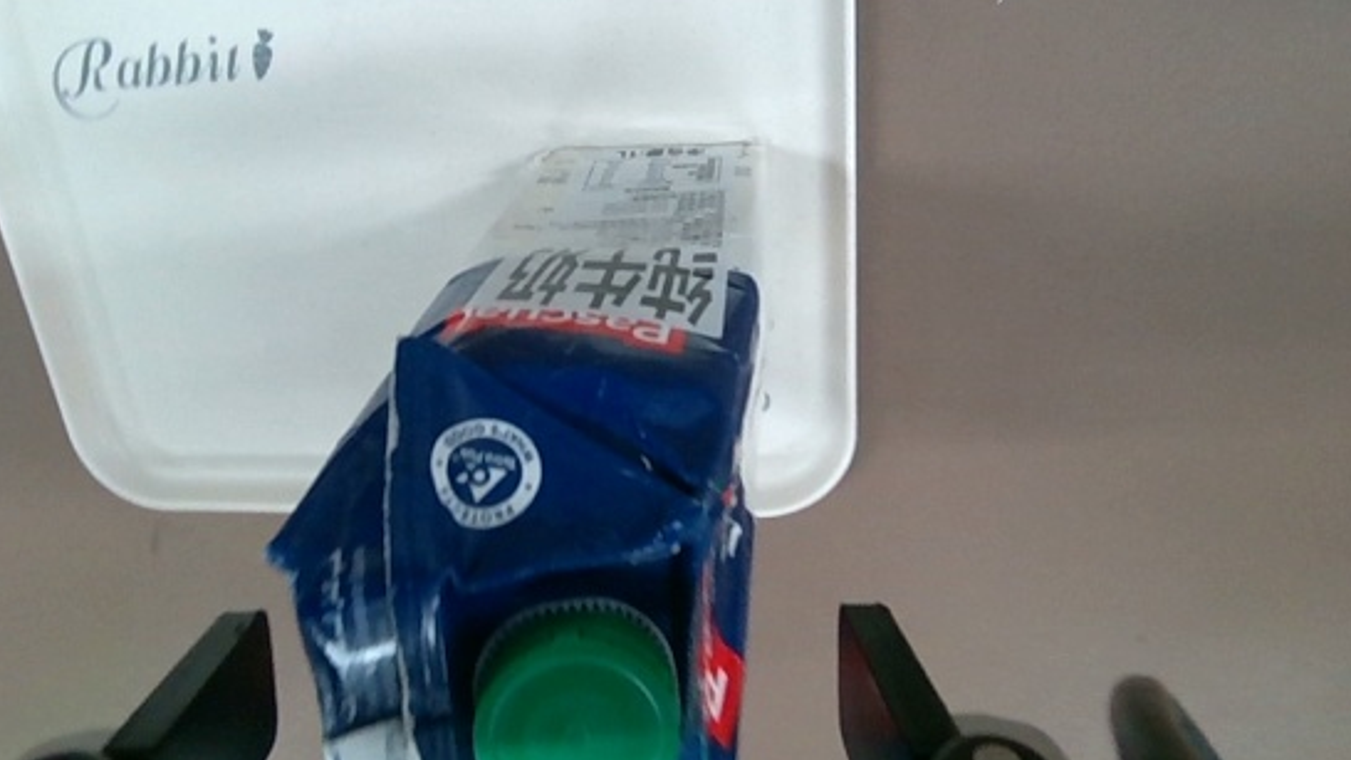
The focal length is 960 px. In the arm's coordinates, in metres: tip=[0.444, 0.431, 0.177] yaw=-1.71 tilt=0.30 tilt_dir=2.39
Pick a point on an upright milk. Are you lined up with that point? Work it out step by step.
Upright milk: at (540, 570)
Spot straight below the gripper: (556, 622)
Offset right in the picture ≈ 0.002 m
Offset up in the picture ≈ 0.026 m
Picture right, in the arm's axes = (cos(yaw), sin(yaw)) = (cos(-1.71), sin(-1.71)) = (-0.139, -0.990)
Picture up, in the arm's axes = (-sin(yaw), cos(yaw)) = (0.990, -0.139)
Move = offset right * picture right + offset up * picture up = 0.002 * (-0.139, -0.990) + 0.026 * (0.990, -0.139) = (0.025, -0.006) m
Target = tip + move = (0.444, 0.431) + (0.025, -0.006) = (0.469, 0.425) m
Distance to move = sqrt(0.025^2 + (-0.006)^2) = 0.026 m
Lined up (within 0.02 m)? 0.026 >= 0.02, so no
